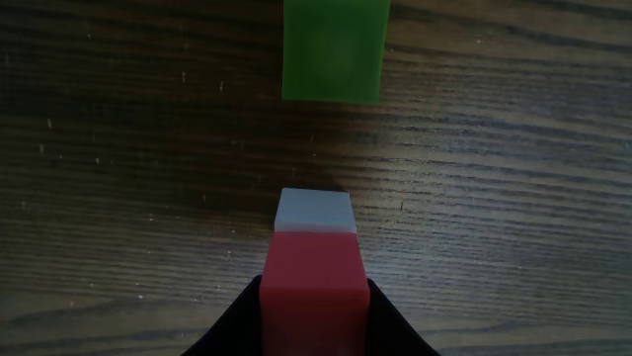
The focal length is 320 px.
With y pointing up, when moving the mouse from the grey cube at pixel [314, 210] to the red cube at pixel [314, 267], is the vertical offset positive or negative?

negative

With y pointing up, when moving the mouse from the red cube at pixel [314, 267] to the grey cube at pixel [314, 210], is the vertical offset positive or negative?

positive

